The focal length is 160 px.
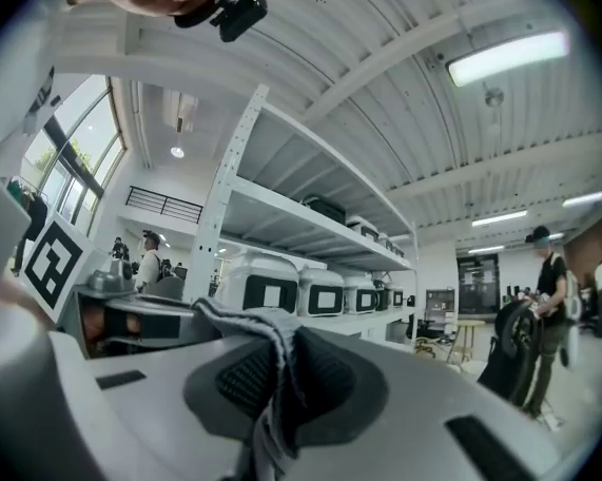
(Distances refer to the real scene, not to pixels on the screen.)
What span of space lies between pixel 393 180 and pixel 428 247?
314.3cm

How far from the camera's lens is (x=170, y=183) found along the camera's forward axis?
4.807 metres

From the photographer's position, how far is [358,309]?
91.4 cm

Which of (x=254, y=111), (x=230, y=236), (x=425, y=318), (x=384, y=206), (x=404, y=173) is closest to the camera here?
(x=254, y=111)

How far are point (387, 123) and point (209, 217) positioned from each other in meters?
2.018

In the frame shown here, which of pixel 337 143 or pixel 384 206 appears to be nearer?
pixel 384 206

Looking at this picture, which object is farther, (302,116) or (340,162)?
(302,116)

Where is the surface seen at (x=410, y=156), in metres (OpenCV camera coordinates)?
(1.479, -1.131, 1.782)

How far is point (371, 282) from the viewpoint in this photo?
1056mm

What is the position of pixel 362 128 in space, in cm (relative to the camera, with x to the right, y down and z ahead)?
(70.4, -127.8, 155.0)

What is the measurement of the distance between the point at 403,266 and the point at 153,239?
2588 mm

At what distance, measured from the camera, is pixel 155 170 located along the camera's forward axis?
4.521 meters

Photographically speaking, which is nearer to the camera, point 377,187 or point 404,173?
point 404,173

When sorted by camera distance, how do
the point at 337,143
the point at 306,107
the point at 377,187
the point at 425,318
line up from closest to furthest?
1. the point at 306,107
2. the point at 337,143
3. the point at 377,187
4. the point at 425,318

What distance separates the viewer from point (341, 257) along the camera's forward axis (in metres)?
1.260

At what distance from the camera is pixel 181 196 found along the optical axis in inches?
196.79

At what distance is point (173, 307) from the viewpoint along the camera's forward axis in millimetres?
106

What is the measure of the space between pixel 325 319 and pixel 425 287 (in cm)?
497.1

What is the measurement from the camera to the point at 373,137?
1643 millimetres

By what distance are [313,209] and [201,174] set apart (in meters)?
6.630

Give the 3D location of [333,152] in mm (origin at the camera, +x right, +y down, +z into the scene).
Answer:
(172, -456, 761)

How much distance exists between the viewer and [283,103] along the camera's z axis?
1.297m

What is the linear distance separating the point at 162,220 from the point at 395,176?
6690mm
